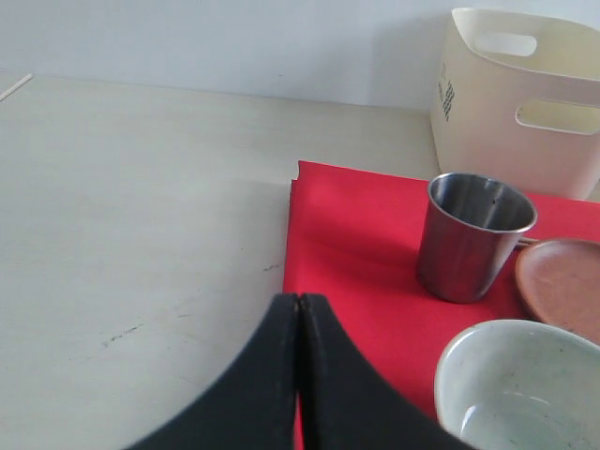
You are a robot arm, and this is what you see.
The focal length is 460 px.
Project the fingertip-to-red cloth near (356,244) vector onto the approach axis: how long is it? Give it in mm. Roughly is fine.
261

For alignment with the red cloth near (356,244), what lateral step should the arm take? Give it in mm. Roughly is fine.
49 to the right

